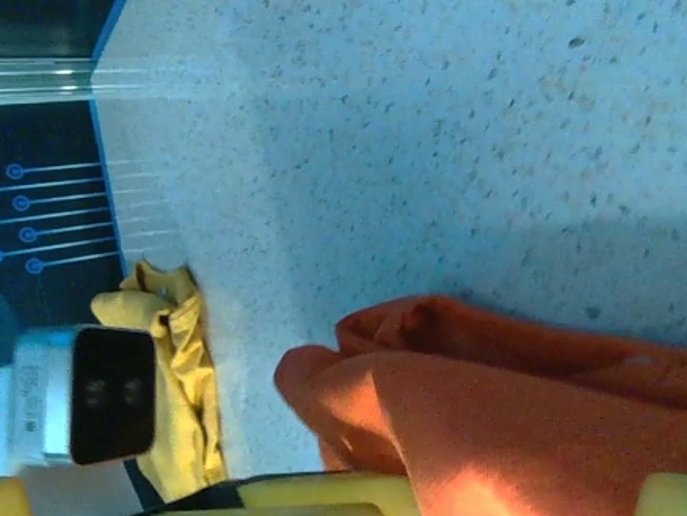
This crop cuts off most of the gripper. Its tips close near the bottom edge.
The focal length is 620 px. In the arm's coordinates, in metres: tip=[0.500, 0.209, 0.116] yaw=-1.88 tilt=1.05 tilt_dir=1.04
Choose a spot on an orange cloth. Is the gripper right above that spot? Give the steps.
Orange cloth: pixel (527, 430)
Going straight down, the gripper lands at: (670, 380)
Error right in the picture ≈ -0.014 m
Error up in the picture ≈ -0.011 m
Picture right, in the arm's axes = (cos(yaw), sin(yaw)) = (cos(-1.88), sin(-1.88)) = (-0.304, -0.953)
Picture up, in the arm's axes = (-sin(yaw), cos(yaw)) = (0.953, -0.304)
Move = error right × picture right + error up × picture up = -0.014 × (-0.304, -0.953) + (-0.011) × (0.953, -0.304) = (-0.006, 0.017) m
New position = tip + move = (0.500, 0.209) + (-0.006, 0.017) = (0.494, 0.226) m
Distance to move = √((-0.006)² + 0.017²) = 0.018 m
Lined up (within 0.02 m)? 0.018 < 0.02, so yes
